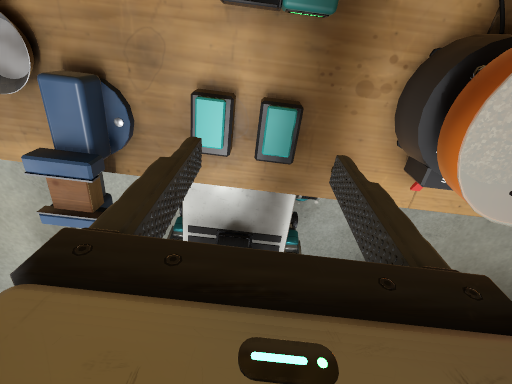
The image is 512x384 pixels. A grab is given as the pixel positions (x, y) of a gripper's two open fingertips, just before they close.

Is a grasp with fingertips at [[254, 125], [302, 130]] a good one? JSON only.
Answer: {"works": true}

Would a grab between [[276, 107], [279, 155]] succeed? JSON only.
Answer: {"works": false, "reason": "too_narrow"}

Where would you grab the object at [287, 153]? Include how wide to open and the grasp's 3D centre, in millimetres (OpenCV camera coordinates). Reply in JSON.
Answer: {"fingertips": [[253, 129], [302, 135]], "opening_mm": 90, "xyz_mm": [40, -108, 491]}

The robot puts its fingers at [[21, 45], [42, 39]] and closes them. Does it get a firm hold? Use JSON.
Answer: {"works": true}

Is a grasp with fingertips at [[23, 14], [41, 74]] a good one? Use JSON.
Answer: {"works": false, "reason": "blocked"}

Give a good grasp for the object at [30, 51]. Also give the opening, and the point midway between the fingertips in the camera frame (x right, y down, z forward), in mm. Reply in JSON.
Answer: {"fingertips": [[13, 44], [51, 45]], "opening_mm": 66, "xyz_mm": [-379, -249, 456]}

